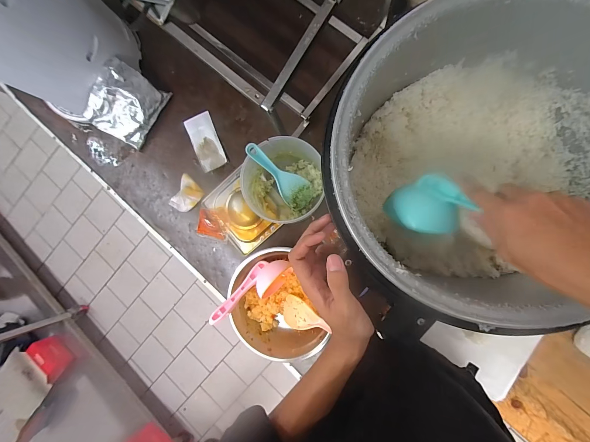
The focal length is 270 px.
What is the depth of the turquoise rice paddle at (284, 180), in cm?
56.2
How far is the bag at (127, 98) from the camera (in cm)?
63.3
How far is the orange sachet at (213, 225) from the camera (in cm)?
66.3
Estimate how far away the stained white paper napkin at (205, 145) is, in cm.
66.1
